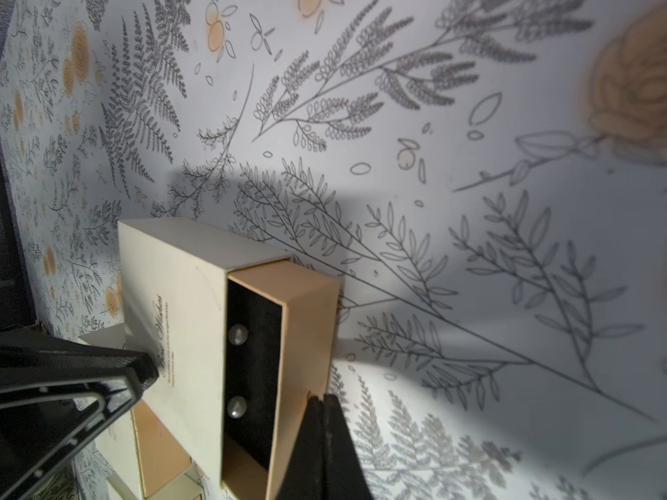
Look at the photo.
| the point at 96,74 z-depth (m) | 0.22 |
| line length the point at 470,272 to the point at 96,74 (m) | 0.30 |
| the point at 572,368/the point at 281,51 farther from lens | point at 281,51 |
